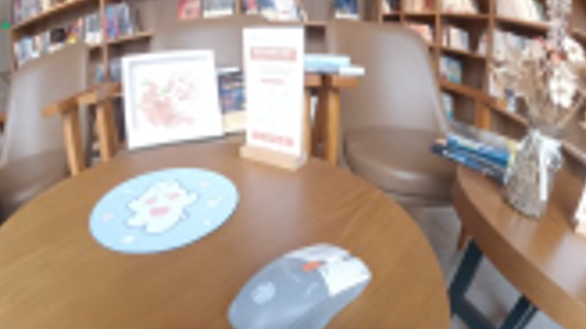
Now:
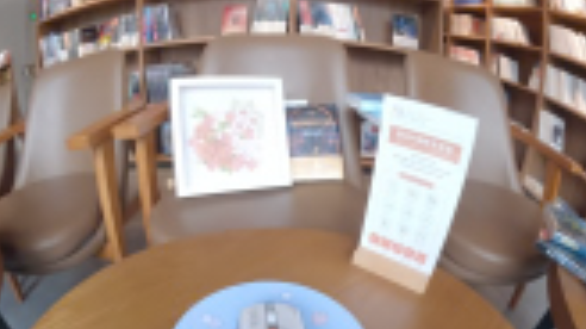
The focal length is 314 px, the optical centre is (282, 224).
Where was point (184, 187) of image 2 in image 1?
[134, 140]
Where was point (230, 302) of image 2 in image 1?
[145, 181]
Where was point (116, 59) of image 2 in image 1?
[81, 50]
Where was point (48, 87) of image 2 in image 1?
[24, 80]
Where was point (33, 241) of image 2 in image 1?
[13, 195]
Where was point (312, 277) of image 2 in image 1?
[208, 165]
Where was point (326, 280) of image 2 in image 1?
[218, 166]
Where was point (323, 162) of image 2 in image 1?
[251, 115]
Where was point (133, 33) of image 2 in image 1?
[97, 31]
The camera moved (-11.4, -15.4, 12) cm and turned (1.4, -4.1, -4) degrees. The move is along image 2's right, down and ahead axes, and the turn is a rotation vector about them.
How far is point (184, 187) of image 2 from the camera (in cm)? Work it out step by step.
In image 1: (134, 140)
Lens distortion: too large to triangulate
Depth ≈ 69.9 cm
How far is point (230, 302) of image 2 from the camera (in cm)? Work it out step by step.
In image 1: (145, 181)
Lens distortion: too large to triangulate
Depth ≈ 33.7 cm
